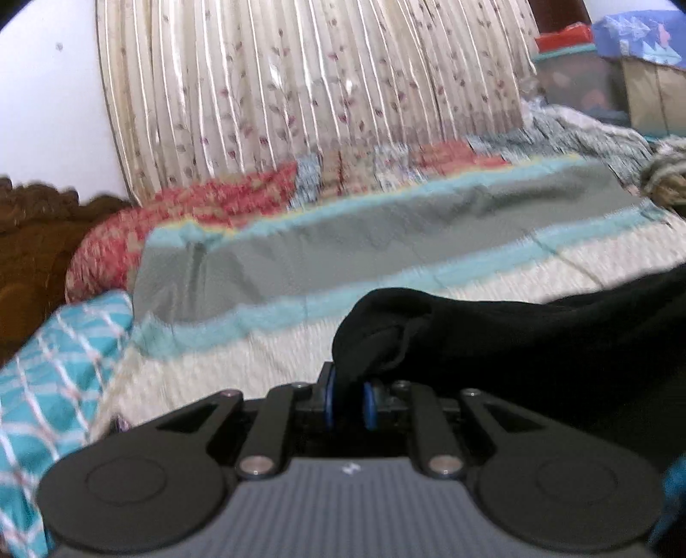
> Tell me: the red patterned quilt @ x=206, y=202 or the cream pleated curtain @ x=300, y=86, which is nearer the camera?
The red patterned quilt
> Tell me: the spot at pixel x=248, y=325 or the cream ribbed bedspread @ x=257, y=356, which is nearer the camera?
The cream ribbed bedspread @ x=257, y=356
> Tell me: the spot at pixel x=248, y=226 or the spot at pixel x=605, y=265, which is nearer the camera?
The spot at pixel x=605, y=265
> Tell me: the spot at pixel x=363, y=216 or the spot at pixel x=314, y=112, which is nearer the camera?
The spot at pixel x=363, y=216
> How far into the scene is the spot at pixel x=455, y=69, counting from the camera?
Around 1.143m
